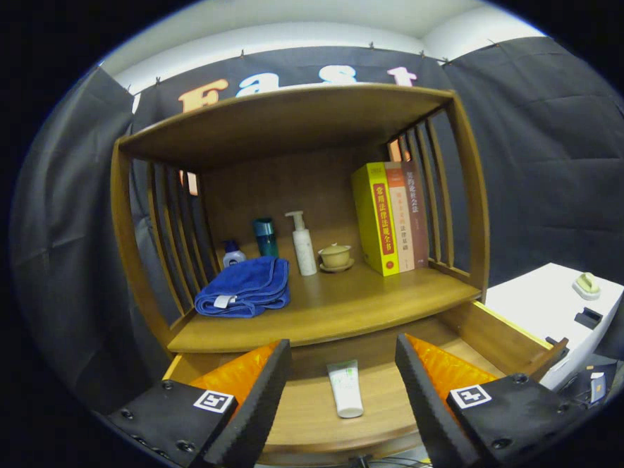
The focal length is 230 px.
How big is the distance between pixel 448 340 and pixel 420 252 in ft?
0.796

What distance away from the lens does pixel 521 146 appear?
2.764ft

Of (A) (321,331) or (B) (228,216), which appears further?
(B) (228,216)

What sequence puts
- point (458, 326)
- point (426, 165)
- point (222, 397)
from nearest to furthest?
point (222, 397), point (458, 326), point (426, 165)

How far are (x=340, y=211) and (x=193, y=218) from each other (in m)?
0.417

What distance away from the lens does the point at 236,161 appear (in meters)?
0.604

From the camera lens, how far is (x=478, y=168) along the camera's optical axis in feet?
0.905

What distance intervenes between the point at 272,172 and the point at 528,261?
148.0 centimetres

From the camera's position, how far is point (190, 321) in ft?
1.316

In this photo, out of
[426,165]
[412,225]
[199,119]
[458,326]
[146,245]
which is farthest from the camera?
[146,245]

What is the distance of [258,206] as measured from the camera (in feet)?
2.119

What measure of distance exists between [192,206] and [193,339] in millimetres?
403

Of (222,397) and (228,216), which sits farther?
(228,216)

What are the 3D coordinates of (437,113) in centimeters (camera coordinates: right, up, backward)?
(24.0, 29.2, -35.6)

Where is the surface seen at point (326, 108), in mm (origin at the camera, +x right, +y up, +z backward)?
(16, 260, -356)

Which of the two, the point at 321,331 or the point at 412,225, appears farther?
the point at 412,225

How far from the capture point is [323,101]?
12.94 inches

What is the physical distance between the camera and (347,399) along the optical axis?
0.894ft

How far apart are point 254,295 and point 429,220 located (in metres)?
0.429

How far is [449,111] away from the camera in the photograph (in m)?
0.300

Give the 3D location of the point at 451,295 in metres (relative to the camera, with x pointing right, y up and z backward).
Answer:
(0.235, -0.118, -0.327)

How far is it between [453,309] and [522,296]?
0.328 m

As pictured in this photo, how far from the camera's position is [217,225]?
64.2cm
